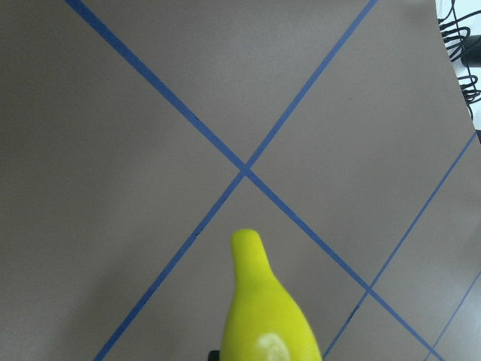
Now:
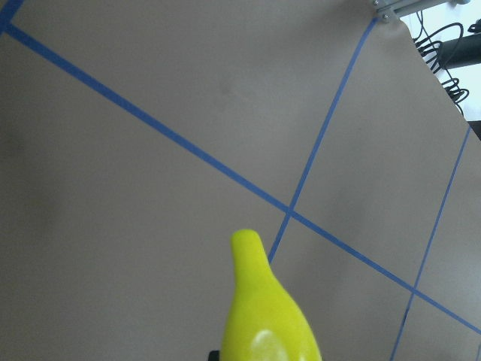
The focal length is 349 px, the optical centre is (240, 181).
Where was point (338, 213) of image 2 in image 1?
[303, 186]
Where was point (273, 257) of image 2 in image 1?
[214, 215]
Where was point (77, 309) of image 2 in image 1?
out of view
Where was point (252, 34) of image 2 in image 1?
out of view
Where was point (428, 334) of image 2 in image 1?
[372, 337]
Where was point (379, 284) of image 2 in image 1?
[331, 274]
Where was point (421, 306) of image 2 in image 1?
[372, 307]
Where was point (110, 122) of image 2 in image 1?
out of view
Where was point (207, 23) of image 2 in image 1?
out of view
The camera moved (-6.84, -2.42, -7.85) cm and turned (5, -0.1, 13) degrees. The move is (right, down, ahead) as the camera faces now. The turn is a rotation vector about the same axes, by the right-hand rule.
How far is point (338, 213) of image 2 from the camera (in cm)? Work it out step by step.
In image 1: (303, 186)
Lens distortion: small
Corrected for the turn = (303, 186) rotated by (-5, 0.1, -13) degrees = (307, 202)
Shift in x = 307 - 338 = -31 px
Pixels from centre = 307 - 240 = 67 px
Depth = (focal length × move right - pixels from centre × move ahead) / shift = (349 × (-6.84) - 67 × (-7.85)) / (-31) = (-2387.16 - (-525.95)) / (-31) = -1861.21 / (-31) = 60.0 cm
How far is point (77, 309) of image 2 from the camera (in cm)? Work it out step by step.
In image 1: out of view, so can't triangulate
Estimated depth ≈ 36.2 cm
